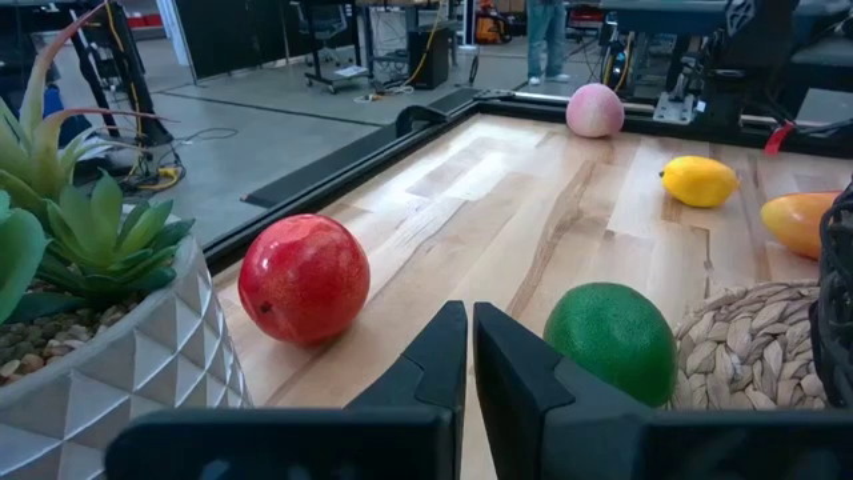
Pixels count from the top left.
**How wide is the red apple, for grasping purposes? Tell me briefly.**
Around 3.1 inches, I'd say.

